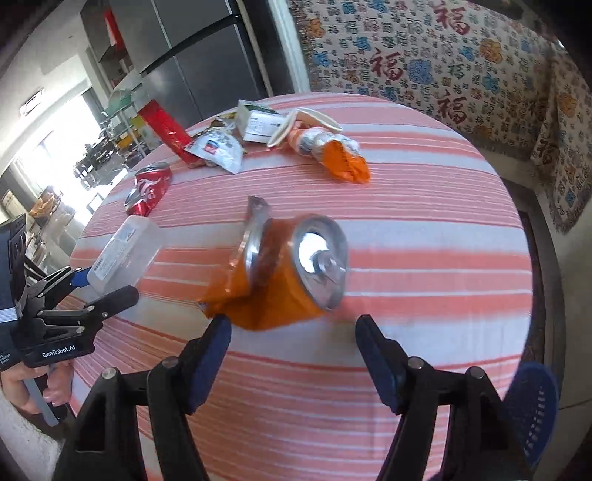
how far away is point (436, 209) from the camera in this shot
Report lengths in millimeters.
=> 174mm
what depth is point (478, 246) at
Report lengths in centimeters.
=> 14.4cm
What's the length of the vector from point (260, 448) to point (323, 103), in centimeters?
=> 49.3cm
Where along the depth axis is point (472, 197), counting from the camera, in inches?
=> 6.8in
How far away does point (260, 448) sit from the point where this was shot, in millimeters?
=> 103mm
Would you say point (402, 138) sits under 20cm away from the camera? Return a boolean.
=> False
